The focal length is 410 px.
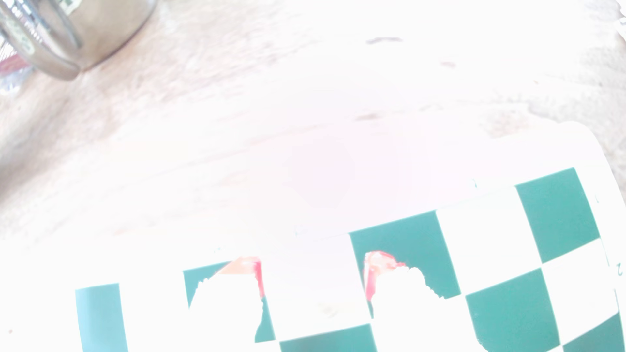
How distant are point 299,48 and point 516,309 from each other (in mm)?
169

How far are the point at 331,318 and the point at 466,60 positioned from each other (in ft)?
0.466

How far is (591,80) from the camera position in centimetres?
17.5

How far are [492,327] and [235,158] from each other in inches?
5.39

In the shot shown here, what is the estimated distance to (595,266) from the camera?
0.455ft

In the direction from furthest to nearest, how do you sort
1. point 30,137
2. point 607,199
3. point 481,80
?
point 30,137 → point 481,80 → point 607,199

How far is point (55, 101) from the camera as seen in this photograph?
0.232 m

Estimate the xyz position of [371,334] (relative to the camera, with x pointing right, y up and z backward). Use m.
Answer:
(0.016, -0.058, -0.146)

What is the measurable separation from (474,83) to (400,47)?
0.043 metres

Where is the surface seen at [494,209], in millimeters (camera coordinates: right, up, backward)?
(70, -11, -158)

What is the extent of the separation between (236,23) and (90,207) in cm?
14.0

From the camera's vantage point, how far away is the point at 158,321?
158mm

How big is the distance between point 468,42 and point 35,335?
31.1 cm

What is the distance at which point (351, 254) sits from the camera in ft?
0.525

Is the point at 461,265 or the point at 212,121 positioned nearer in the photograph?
the point at 461,265

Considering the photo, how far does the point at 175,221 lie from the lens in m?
0.177

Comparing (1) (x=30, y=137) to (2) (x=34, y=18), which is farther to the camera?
(1) (x=30, y=137)

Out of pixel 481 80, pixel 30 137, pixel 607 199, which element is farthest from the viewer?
pixel 30 137

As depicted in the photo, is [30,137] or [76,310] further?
[30,137]

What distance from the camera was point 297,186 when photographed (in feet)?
0.574

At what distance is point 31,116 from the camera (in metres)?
0.234

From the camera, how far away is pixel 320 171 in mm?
176

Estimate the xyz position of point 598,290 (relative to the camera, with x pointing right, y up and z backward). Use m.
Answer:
(0.122, -0.048, -0.134)
